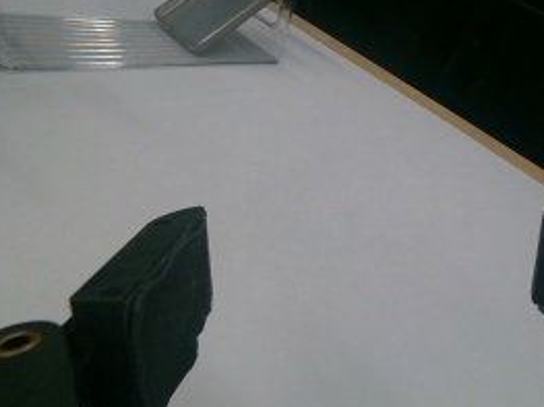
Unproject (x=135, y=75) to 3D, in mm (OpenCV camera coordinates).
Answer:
(-106, -102, 374)

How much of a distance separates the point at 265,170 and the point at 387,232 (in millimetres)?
93

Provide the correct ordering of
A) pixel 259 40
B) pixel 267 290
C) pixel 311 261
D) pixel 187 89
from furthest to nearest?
pixel 259 40 → pixel 187 89 → pixel 311 261 → pixel 267 290

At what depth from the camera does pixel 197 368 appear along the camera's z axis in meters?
0.19

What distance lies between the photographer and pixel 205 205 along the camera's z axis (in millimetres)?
268

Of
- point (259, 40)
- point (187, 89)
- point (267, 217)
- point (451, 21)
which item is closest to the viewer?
point (267, 217)

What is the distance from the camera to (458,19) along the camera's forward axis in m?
1.44

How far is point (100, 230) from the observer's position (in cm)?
23.5

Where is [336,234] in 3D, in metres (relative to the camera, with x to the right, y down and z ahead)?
(0.040, 0.019, 0.274)

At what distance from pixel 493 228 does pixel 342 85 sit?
0.23 m

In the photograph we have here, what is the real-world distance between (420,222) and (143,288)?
0.27 metres

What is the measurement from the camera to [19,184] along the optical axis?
248 millimetres

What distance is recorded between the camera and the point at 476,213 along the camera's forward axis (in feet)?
1.10

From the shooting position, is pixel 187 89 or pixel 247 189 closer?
pixel 247 189

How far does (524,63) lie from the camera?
147.5cm

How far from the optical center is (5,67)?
12.91 inches

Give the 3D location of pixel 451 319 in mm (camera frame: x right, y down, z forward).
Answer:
(100, 65, 239)

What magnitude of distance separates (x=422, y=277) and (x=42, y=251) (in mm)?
200

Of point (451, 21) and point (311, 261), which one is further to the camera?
point (451, 21)

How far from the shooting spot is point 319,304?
0.748 ft

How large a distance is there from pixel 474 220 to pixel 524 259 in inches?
1.79

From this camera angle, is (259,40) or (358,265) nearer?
(358,265)

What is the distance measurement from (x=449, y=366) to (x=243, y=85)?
29.4 cm
